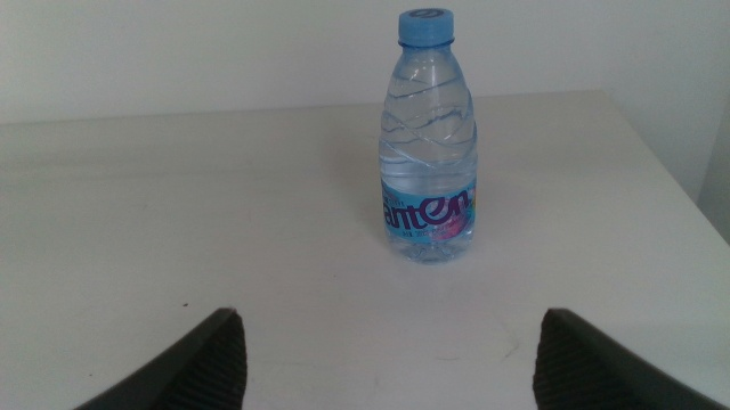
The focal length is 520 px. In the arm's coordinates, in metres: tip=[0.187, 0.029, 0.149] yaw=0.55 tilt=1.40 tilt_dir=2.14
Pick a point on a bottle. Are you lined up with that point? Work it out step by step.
Bottle: pixel (427, 121)
Going straight down, the gripper lands: below the image
Gap right in the image: about 0.027 m
Gap up in the image: about 0.203 m
Image right, in the arm's axes = (cos(yaw), sin(yaw)) = (cos(0.55), sin(0.55)) = (0.853, 0.523)
Image up, in the arm's axes = (-sin(yaw), cos(yaw)) = (-0.523, 0.853)
Move = gap right * image right + gap up * image up = 0.027 * (0.853, 0.523) + 0.203 * (-0.523, 0.853) = (-0.083, 0.187) m
New position = tip + move = (0.187, 0.029) + (-0.083, 0.187) = (0.104, 0.216) m
Distance to move = sqrt((-0.083)^2 + 0.187^2) = 0.205 m
Lined up (within 0.02 m)? 0.205 >= 0.02, so no
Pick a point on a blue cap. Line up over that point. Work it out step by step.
Blue cap: pixel (424, 23)
Going straight down, the gripper lands: below the image
Gap right in the image: about 0.028 m
Gap up in the image: about 0.206 m
Image right, in the arm's axes = (cos(yaw), sin(yaw)) = (cos(0.55), sin(0.55)) = (0.853, 0.523)
Image up, in the arm's axes = (-sin(yaw), cos(yaw)) = (-0.523, 0.853)
Move = gap right * image right + gap up * image up = 0.028 * (0.853, 0.523) + 0.206 * (-0.523, 0.853) = (-0.084, 0.190) m
New position = tip + move = (0.187, 0.029) + (-0.084, 0.190) = (0.103, 0.219) m
Distance to move = sqrt((-0.084)^2 + 0.190^2) = 0.208 m
Lined up to begin with (within 0.02 m)? 0.208 >= 0.02, so no
